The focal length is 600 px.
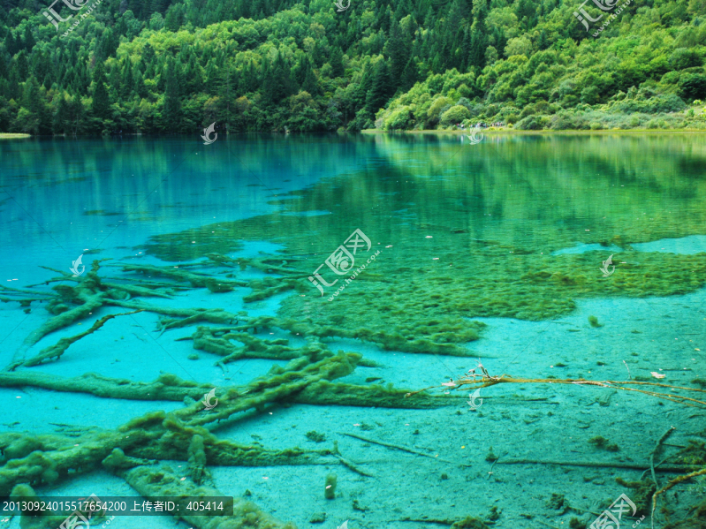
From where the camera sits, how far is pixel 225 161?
109ft

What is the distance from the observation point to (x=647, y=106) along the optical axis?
59802mm

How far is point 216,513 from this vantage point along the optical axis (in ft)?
11.8

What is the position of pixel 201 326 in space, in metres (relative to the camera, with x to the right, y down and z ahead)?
(-1.70, 0.69, 6.68)

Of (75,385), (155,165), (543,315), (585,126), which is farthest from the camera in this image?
(585,126)

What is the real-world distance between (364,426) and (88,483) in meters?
1.98

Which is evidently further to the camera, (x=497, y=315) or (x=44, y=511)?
(x=497, y=315)

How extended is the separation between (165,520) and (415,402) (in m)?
2.21

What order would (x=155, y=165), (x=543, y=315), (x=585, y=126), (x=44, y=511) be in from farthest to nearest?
(x=585, y=126) → (x=155, y=165) → (x=543, y=315) → (x=44, y=511)

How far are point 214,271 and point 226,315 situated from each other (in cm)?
244

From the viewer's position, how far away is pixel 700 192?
54.5 feet

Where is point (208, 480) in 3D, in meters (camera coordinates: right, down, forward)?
(-0.95, 1.42, 3.93)

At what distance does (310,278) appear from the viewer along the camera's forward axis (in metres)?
8.91

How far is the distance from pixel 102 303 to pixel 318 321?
2930 mm

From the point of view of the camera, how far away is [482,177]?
72.9ft

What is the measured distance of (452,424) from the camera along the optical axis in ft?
15.3

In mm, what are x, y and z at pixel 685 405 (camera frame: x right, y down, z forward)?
(2668, 1135, 4870)

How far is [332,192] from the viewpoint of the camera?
18.8 meters

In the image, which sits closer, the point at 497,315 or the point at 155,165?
the point at 497,315

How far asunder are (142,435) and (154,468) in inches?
13.5

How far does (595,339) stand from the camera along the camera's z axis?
6.37 m

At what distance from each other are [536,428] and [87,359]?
4.40 metres
